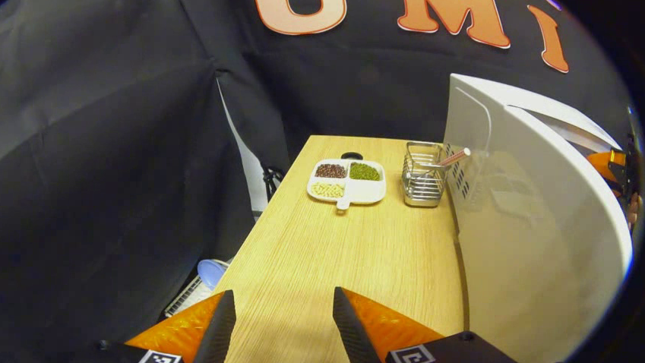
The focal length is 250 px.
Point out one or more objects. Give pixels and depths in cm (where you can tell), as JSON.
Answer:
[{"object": "small wire basket", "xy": [425, 176]}, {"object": "white divided dish", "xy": [348, 184], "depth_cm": 48.5}, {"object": "white microwave oven", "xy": [519, 218]}]

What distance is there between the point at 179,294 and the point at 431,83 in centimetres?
125.2

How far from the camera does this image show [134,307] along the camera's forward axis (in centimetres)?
44.3

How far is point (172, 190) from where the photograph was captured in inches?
23.67

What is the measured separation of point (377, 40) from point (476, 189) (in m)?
0.535

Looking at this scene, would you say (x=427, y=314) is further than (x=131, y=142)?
No

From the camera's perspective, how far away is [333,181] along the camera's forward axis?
1.640 ft

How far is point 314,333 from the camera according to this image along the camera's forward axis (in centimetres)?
23.5

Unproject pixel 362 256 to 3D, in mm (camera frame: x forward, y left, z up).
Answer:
(345, -64, -125)

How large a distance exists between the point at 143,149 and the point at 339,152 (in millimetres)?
515

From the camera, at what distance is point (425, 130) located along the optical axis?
72.8 cm

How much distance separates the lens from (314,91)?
2.433ft

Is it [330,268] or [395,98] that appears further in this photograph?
[395,98]

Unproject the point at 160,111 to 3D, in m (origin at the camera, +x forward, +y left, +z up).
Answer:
(0.510, 0.413, 0.220)

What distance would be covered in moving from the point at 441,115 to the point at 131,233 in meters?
0.962

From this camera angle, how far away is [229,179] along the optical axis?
90.1 centimetres

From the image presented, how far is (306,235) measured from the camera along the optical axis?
1.270 feet

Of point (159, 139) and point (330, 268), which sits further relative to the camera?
point (159, 139)
